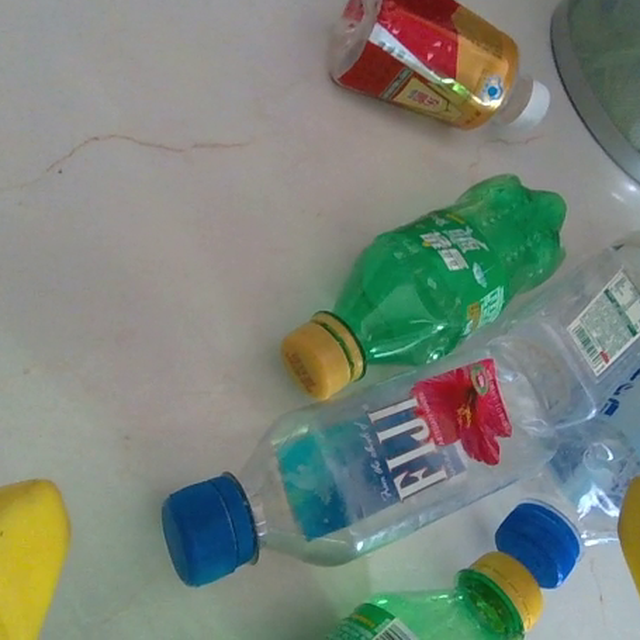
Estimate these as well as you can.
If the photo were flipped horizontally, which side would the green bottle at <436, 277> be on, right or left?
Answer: left
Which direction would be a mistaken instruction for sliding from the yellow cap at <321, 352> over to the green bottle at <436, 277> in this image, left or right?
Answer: left
